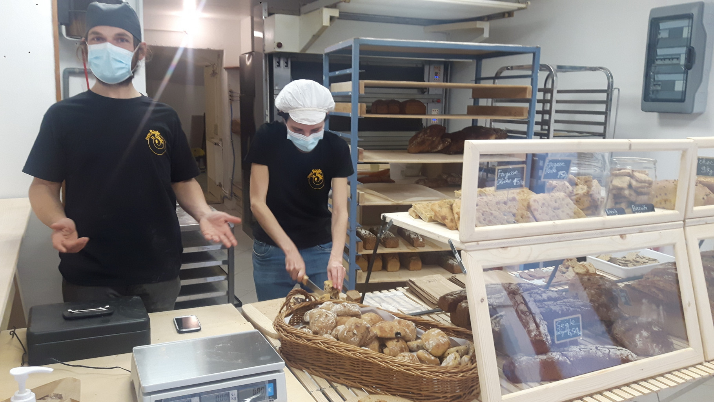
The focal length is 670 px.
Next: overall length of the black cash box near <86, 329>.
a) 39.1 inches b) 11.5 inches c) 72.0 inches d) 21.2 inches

b

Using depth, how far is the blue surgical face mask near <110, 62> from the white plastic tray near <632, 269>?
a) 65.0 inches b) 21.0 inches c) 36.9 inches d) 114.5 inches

a

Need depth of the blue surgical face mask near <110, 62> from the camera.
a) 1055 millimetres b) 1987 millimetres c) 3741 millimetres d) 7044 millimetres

b

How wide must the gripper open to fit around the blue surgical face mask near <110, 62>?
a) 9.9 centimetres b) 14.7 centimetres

b

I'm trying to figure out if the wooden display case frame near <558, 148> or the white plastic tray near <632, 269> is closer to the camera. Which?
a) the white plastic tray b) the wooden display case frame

b

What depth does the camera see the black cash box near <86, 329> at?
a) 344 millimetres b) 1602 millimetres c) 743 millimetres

b

